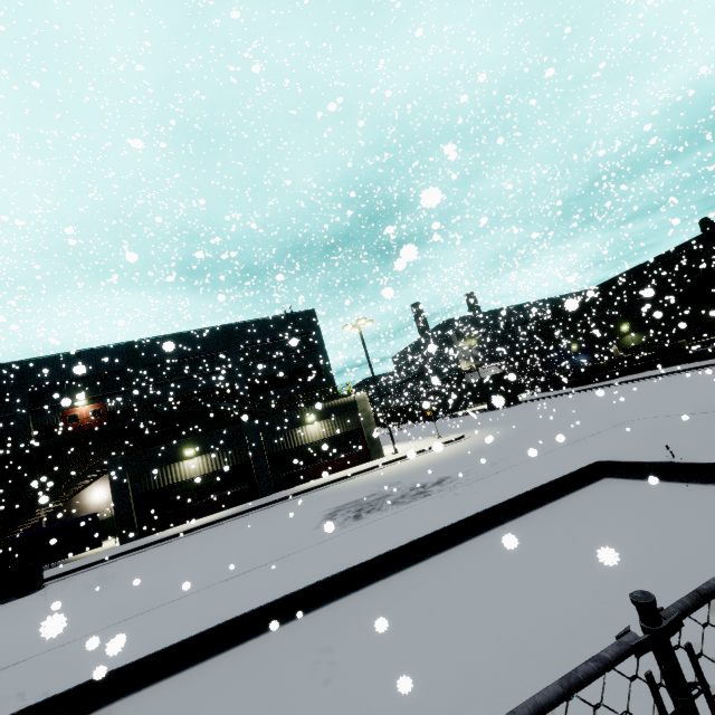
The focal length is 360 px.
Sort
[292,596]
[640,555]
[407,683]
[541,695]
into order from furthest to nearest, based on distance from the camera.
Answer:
1. [292,596]
2. [640,555]
3. [407,683]
4. [541,695]

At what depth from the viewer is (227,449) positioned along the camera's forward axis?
23500 millimetres

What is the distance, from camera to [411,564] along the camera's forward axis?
7.86 meters

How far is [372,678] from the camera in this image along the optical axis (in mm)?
4746

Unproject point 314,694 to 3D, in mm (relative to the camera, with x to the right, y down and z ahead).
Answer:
(-574, 4494, 4770)

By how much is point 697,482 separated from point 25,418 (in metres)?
38.3

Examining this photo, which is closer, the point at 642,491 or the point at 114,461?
the point at 642,491

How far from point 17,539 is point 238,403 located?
1587 cm

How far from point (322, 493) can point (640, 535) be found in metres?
15.5

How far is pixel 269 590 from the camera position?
24.6ft

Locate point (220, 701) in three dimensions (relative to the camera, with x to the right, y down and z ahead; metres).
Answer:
(-1.99, 5.00, 5.21)

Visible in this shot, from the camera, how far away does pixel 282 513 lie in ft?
56.3

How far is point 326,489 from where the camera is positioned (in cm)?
2023

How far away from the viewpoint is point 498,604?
217 inches

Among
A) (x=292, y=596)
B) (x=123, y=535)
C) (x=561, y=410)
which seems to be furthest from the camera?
(x=561, y=410)

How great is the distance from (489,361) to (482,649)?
2243 inches

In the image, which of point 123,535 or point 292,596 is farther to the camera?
point 123,535

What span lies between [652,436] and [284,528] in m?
12.8

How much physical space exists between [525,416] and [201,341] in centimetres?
2817

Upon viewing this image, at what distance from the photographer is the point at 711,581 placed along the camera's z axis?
1.18m

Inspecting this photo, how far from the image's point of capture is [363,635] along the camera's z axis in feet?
18.9

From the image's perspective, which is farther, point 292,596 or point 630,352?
point 630,352

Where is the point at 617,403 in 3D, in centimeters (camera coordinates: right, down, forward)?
(1480, 264, 2038)
